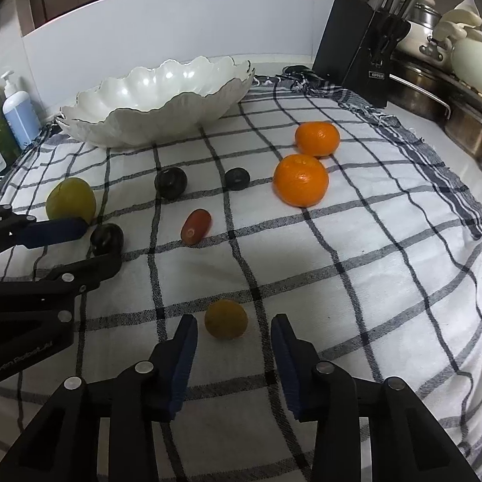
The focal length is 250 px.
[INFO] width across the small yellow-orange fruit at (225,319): 2.3 cm
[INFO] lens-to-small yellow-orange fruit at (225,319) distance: 12.6 cm
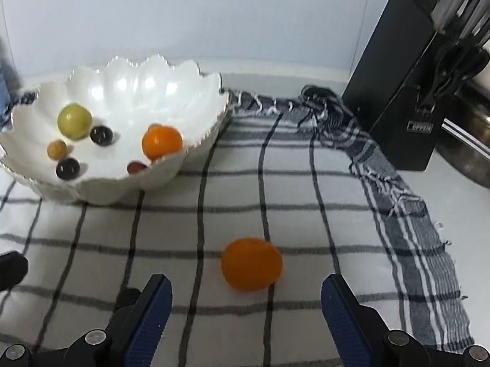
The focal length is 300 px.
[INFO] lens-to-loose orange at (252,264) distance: 21.2 cm
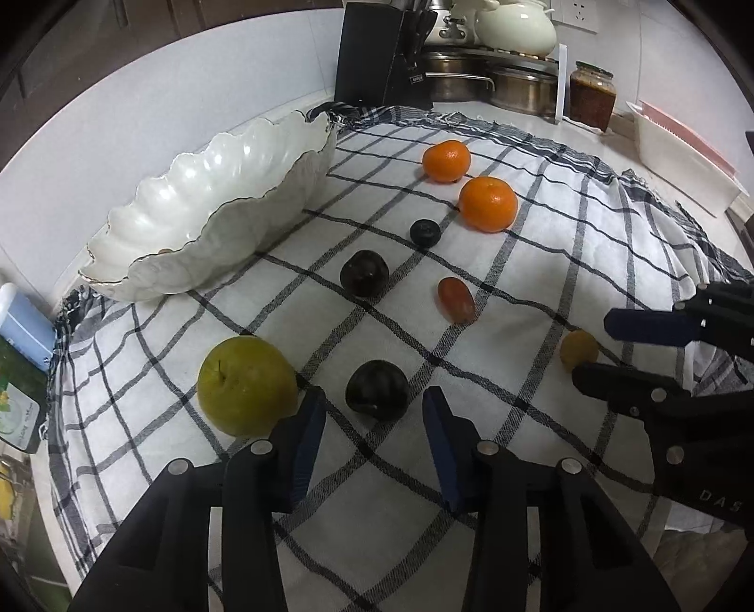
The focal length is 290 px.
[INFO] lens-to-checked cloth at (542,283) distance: 16.3 cm
